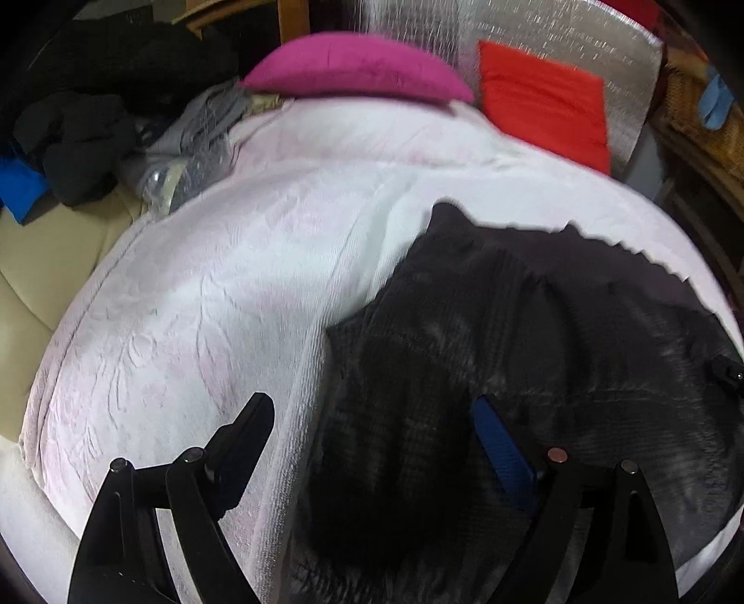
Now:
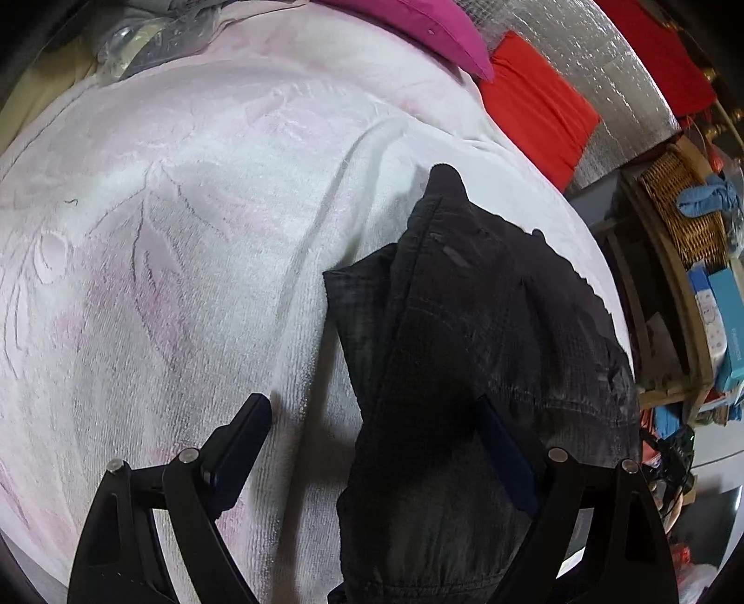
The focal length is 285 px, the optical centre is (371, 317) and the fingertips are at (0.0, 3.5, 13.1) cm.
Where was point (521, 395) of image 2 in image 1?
[536, 397]
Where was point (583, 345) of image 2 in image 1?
[629, 324]
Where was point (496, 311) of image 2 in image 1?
[487, 319]
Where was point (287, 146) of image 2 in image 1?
[301, 237]
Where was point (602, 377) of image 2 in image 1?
[670, 351]
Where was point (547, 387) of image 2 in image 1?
[574, 383]
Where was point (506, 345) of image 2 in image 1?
[507, 351]
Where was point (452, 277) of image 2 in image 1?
[418, 298]
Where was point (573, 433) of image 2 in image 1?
[612, 426]
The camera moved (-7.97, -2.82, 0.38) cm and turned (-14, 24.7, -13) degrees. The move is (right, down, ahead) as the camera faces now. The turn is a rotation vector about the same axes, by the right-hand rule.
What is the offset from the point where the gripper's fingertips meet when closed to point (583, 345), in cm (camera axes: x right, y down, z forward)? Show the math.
Match in image 1: (629, 324)
Lens distortion: noticeable, but triangulation still works here
Corrected for the turn = (629, 324) rotated by (14, -24.7, 13) degrees = (462, 293)
Parallax in x = 462 - 583 = -121 px
Pixels from centre = 462 - 371 = 91 px
Depth = (focal length * move right - pixels from centre * move ahead) / parallax = (285 * (-7.97) - 91 * 0.38) / (-121) = (-2271.45 - 34.58) / (-121) = -2306.03 / (-121) = 19.1 cm
Right of the camera ≈ 18.1 cm
Down from the camera ≈ 2.4 cm
From the fingertips = (right, down, depth) - fingertips = (18.1, 2.4, 19.1) - (0.0, 3.5, 13.1) = (18.1, -1.1, 6.0) cm
Would closing now pinch that exact spot? no
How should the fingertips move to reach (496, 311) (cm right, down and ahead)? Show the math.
Match in image 1: (487, 319)
Lens distortion: small
Corrected for the turn = (487, 319) rotated by (14, -24.7, 13) degrees = (364, 261)
Parallax in x = 364 - 496 = -132 px
Pixels from centre = 364 - 371 = -7 px
Depth = (focal length * move right - pixels from centre * move ahead) / parallax = (285 * (-7.97) - (-7) * 0.38) / (-132) = (-2271.45 - (-2.66)) / (-132) = -2268.79 / (-132) = 17.2 cm
Right of the camera ≈ 8.1 cm
Down from the camera ≈ -0.4 cm
From the fingertips = (right, down, depth) - fingertips = (8.1, -0.4, 17.2) - (0.0, 3.5, 13.1) = (8.1, -3.9, 4.1) cm
Would closing now pinch that exact spot? no
